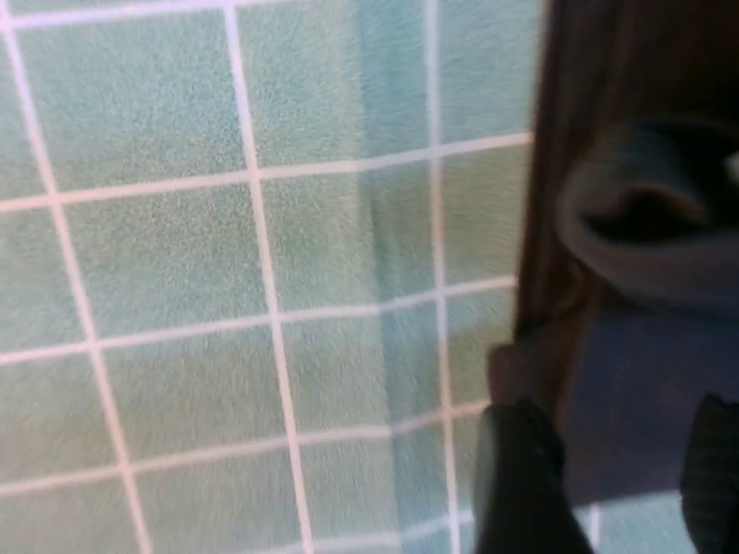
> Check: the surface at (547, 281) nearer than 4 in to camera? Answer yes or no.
no
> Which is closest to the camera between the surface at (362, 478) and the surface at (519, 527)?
the surface at (519, 527)
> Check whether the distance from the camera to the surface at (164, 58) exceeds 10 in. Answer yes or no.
no
